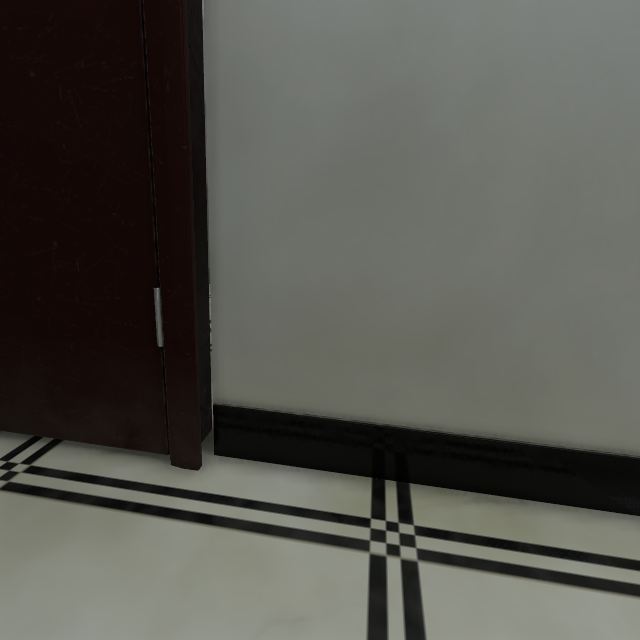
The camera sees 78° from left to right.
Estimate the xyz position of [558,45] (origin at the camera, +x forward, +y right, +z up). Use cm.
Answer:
(45.7, 27.7, 31.9)

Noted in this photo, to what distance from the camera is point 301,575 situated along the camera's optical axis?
0.47m

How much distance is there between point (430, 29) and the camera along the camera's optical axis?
18.55 inches

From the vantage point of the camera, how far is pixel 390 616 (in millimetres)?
427

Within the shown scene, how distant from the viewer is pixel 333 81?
1.644 ft

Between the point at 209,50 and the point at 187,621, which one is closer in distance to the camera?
the point at 187,621

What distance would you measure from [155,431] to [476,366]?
51.7 cm

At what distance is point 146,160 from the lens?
0.53m

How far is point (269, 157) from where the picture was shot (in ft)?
1.76

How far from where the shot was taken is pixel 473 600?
17.71 inches

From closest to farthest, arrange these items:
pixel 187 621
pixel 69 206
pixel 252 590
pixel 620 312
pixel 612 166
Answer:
1. pixel 187 621
2. pixel 252 590
3. pixel 612 166
4. pixel 620 312
5. pixel 69 206

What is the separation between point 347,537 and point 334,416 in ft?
0.56

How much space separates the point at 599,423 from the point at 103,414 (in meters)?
0.77

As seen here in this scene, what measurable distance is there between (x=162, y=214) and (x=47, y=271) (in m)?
0.22

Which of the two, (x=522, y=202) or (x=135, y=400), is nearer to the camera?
(x=522, y=202)

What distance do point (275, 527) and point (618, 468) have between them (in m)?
0.50

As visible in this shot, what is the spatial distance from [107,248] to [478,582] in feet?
2.16

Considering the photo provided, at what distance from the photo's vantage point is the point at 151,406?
63.5 cm

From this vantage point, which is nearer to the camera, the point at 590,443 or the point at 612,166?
the point at 612,166

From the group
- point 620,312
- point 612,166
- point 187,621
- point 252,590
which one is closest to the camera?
point 187,621

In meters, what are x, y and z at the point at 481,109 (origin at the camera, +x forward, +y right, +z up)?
(0.486, 0.199, 0.260)

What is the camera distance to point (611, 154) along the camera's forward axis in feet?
1.57

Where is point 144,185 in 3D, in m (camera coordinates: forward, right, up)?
(0.538, -0.240, 0.184)
